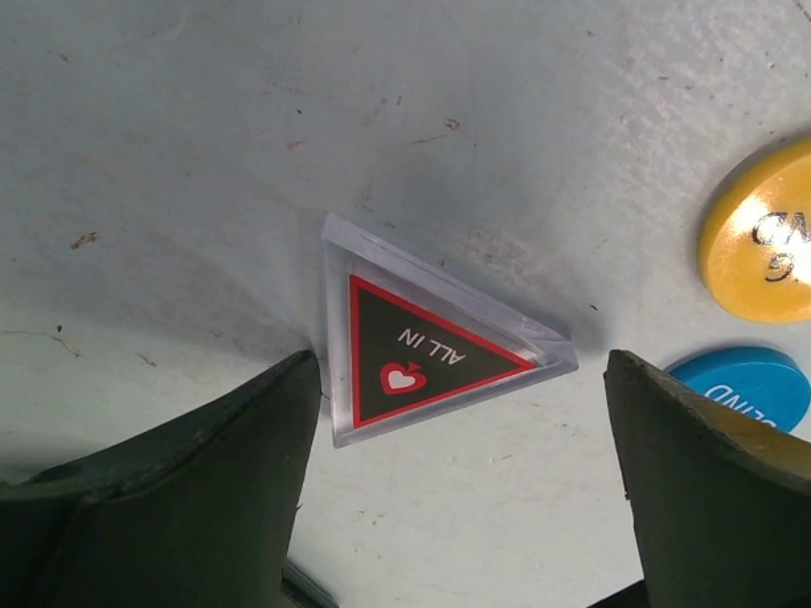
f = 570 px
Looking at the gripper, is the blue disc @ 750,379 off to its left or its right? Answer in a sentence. The answer is right.
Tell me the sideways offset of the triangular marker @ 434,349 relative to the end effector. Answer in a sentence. I'd say 0.6 cm to the left.
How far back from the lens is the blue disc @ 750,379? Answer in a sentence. It's 16.0 cm away.
